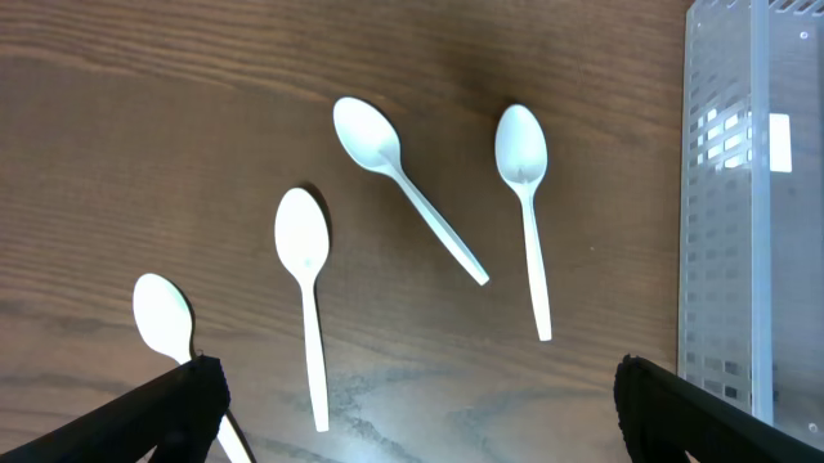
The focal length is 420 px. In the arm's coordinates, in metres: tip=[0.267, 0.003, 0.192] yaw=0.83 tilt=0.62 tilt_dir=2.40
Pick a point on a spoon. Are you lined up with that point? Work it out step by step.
Spoon: at (367, 135)
Where the gripper would land if lowered vertically: (413, 328)
Gap right in the image: about -0.036 m
Gap up in the image: about 0.138 m
Image right, in the arm's axes = (cos(yaw), sin(yaw)) = (cos(0.83), sin(0.83)) = (0.675, 0.738)
Image up, in the arm's axes = (-sin(yaw), cos(yaw)) = (-0.738, 0.675)
Move = gap right * image right + gap up * image up = -0.036 * (0.675, 0.738) + 0.138 * (-0.738, 0.675) = (-0.126, 0.067) m
Target = tip + move = (0.267, 0.003) + (-0.126, 0.067) = (0.141, 0.070) m
Length of the move = sqrt((-0.126)^2 + 0.067^2) = 0.143 m
Lined up (within 0.02 m)? 0.143 >= 0.02, so no
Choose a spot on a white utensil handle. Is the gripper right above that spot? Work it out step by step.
White utensil handle: at (538, 291)
Where the gripper would land if lowered vertically: (413, 328)
Gap right in the image: about 0.089 m
Gap up in the image: about 0.027 m
Image right, in the arm's axes = (cos(yaw), sin(yaw)) = (cos(0.83), sin(0.83)) = (0.675, 0.738)
Image up, in the arm's axes = (-sin(yaw), cos(yaw)) = (-0.738, 0.675)
Move = gap right * image right + gap up * image up = 0.089 * (0.675, 0.738) + 0.027 * (-0.738, 0.675) = (0.040, 0.084) m
Target = tip + move = (0.267, 0.003) + (0.040, 0.084) = (0.307, 0.087) m
Length of the move = sqrt(0.040^2 + 0.084^2) = 0.093 m
Lined up (within 0.02 m)? 0.093 >= 0.02, so no
